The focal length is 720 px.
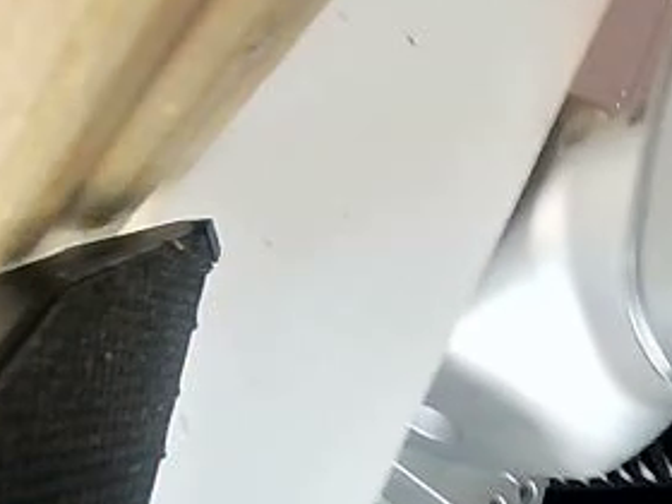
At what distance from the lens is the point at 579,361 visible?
200mm

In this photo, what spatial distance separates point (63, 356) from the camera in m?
0.07

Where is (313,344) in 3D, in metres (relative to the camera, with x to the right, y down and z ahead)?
(-0.004, 0.019, 0.153)

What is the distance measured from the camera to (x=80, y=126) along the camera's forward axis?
74 millimetres

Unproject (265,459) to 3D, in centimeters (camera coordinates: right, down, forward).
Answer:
(-1.2, 3.8, 14.2)

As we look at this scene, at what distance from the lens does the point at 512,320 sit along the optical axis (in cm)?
20.6

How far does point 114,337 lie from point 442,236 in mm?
118

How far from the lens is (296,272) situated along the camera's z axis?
0.507 ft

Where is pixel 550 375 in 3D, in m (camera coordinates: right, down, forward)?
(0.062, 0.036, 0.206)

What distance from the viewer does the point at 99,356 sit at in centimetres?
7.6

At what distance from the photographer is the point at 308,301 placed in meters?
0.15

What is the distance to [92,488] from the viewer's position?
0.08m

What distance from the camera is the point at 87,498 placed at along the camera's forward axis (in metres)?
0.08

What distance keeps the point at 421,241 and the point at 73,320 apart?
0.12m

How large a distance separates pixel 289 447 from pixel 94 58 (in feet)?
0.32

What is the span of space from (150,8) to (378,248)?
0.366 feet
